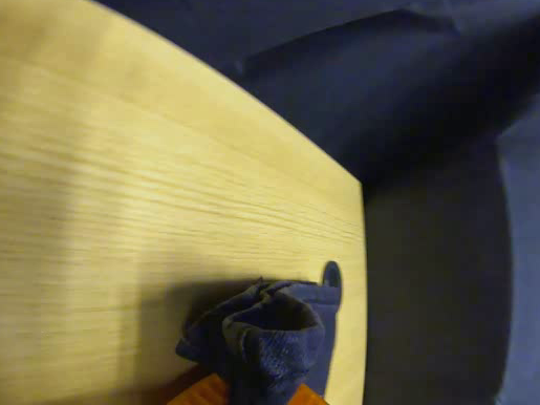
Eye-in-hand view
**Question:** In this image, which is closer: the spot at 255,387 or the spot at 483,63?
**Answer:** the spot at 255,387

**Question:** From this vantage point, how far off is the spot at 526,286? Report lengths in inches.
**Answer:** 11.3 inches

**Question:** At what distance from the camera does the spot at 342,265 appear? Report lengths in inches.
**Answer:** 13.1 inches

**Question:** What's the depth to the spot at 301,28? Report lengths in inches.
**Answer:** 13.5 inches

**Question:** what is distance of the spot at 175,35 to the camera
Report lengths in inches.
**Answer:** 14.2 inches

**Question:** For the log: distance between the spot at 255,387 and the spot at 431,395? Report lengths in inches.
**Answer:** 14.6 inches

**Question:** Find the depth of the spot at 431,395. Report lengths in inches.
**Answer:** 12.7 inches

